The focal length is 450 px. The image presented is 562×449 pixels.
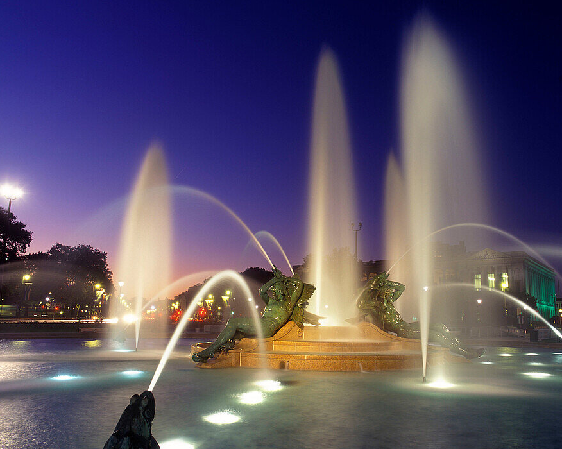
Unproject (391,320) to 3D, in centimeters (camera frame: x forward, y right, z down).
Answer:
(1998, 499, 436)

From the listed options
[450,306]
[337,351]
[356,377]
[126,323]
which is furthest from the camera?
[450,306]

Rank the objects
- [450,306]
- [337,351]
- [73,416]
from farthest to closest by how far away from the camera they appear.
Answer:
1. [450,306]
2. [337,351]
3. [73,416]

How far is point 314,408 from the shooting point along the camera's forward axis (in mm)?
8771

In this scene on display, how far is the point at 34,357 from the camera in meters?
19.0

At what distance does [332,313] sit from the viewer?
3577 cm

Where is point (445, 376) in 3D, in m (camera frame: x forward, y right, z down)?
(13.90, 5.24, 4.86)

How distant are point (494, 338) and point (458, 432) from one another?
37.9 metres

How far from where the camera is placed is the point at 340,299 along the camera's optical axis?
50.3 meters

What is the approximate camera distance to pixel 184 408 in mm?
8956

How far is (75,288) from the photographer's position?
79.7 metres

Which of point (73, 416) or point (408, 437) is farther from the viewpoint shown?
point (73, 416)

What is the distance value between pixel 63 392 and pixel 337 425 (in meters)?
6.74

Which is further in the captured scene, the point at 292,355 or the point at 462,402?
the point at 292,355

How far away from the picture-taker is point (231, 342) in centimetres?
1620

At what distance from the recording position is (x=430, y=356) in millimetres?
16871

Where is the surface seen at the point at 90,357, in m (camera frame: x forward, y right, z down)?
(19.40, -8.06, 5.68)

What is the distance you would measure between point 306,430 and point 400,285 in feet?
49.0

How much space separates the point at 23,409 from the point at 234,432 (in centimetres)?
452

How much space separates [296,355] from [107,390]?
20.4ft

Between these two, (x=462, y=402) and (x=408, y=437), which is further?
(x=462, y=402)

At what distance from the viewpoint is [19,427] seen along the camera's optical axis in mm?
7417

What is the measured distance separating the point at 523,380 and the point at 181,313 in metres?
71.8
